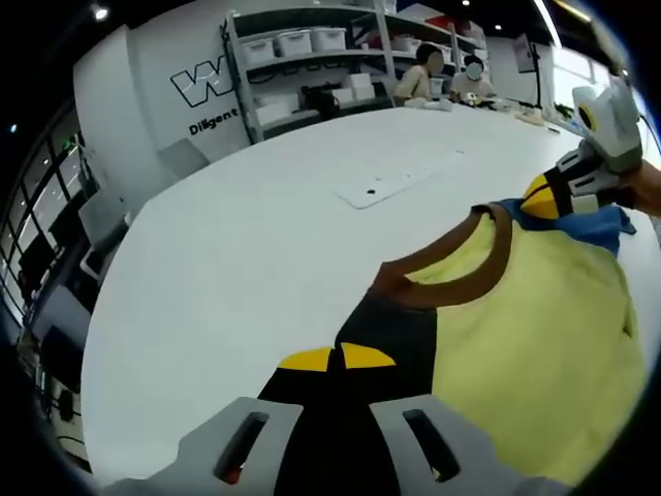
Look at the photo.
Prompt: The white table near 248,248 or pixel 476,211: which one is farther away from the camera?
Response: white table near 248,248

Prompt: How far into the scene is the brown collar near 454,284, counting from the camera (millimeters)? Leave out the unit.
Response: 133

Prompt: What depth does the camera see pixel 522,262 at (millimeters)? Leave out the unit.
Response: 131

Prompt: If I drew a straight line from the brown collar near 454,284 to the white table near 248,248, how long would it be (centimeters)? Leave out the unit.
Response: 19.6

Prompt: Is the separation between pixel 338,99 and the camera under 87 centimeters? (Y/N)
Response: N

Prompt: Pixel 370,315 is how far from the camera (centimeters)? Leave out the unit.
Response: 13.0

